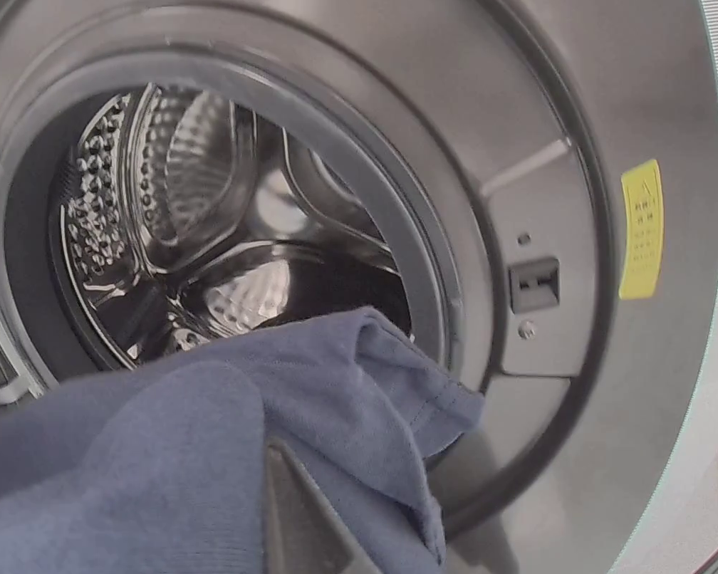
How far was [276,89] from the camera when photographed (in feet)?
0.431

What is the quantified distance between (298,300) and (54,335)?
31.2 centimetres

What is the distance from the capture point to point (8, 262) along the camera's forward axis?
7.33 inches

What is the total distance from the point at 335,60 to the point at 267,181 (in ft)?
1.038

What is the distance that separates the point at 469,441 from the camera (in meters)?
0.209

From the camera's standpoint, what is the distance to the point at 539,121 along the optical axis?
13.4cm

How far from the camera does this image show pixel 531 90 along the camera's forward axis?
0.422ft

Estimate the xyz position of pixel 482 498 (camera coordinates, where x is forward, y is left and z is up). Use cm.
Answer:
(22.6, -8.4, -13.1)

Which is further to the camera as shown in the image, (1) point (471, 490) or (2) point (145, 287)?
(2) point (145, 287)

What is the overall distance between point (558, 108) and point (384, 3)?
76mm

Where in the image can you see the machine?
(644, 49)

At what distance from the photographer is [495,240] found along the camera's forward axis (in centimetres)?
15.9

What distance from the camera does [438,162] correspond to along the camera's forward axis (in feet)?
0.482

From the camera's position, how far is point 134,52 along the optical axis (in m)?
0.124

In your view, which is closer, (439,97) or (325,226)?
(439,97)

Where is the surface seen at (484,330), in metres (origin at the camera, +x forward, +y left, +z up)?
(0.176, -0.058, -0.020)

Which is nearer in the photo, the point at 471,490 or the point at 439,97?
the point at 439,97

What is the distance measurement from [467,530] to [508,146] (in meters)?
0.234
